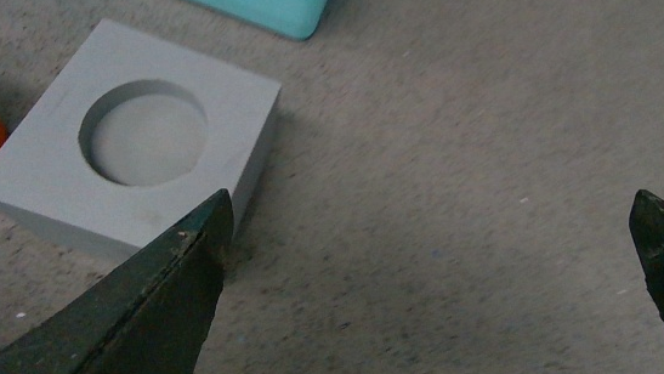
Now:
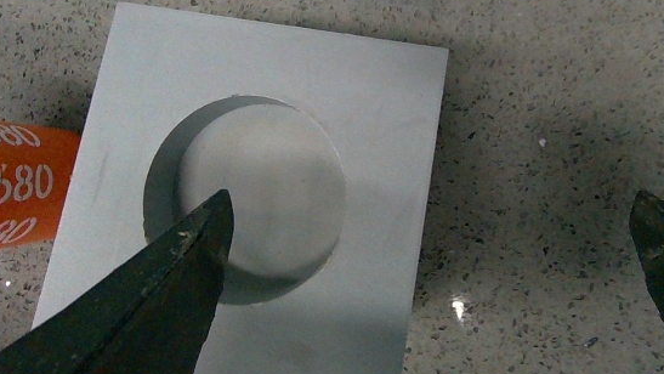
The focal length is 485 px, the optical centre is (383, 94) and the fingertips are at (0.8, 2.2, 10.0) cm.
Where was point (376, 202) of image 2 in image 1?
[224, 145]
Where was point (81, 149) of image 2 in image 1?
[51, 86]
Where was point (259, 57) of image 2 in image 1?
[177, 64]
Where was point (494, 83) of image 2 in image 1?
[314, 146]
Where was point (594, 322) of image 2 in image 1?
[348, 312]
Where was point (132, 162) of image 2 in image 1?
[84, 97]
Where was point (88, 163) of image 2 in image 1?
[53, 93]
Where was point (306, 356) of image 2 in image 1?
[157, 219]
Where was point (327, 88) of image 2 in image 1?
[211, 87]
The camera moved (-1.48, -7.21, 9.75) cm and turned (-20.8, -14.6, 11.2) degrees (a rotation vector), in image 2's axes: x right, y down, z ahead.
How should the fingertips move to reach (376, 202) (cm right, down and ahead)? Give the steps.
Same point in image 1: (224, 145)
Lens distortion: small
With the camera's turn undone = (224, 145) rotated by (20.8, 14.6, -11.2) degrees = (347, -14)
Shift in y = -14 − 202 = -216 px
Pixels from centre = -14 − 94 = -108 px
Depth = (focal length × move down − pixels from centre × move ahead) ÷ shift = (485 × (-7.21) − (-108) × 9.75) ÷ (-216) = (-3496.85 − (-1053)) ÷ (-216) = -2443.85 ÷ (-216) = 11.3 cm
Right of the camera = (x − centre x) × depth ÷ focal length = (376 − 383) × 11.3 ÷ 485 = -0.2 cm
Down from the camera = (y − centre y) × depth ÷ focal length = (202 − 94) × 11.3 ÷ 485 = 2.5 cm
From the fingertips = (right, down, depth) − fingertips = (-0.2, 2.5, 11.3) − (0.8, 2.2, 10.0) = (-1.0, 0.3, 1.3) cm
Would the fingertips close on that exact spot? maybe
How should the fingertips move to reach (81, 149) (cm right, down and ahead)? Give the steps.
Same point in image 1: (51, 86)
Lens distortion: small
With the camera's turn undone = (51, 86) rotated by (20.8, 14.6, -11.2) degrees = (186, -35)
Shift in y = -35 − 149 = -184 px
Pixels from centre = -35 − 94 = -129 px
Depth = (focal length × move down − pixels from centre × move ahead) ÷ shift = (485 × (-7.21) − (-129) × 9.75) ÷ (-184) = (-3496.85 − (-1257.75)) ÷ (-184) = -2239.1 ÷ (-184) = 12.2 cm
Right of the camera = (x − centre x) × depth ÷ focal length = (81 − 383) × 12.2 ÷ 485 = -7.6 cm
Down from the camera = (y − centre y) × depth ÷ focal length = (149 − 94) × 12.2 ÷ 485 = 1.4 cm
From the fingertips = (right, down, depth) − fingertips = (-7.6, 1.4, 12.2) − (0.8, 2.2, 10.0) = (-8.4, -0.8, 2.2) cm
Would the fingertips close on that exact spot? no
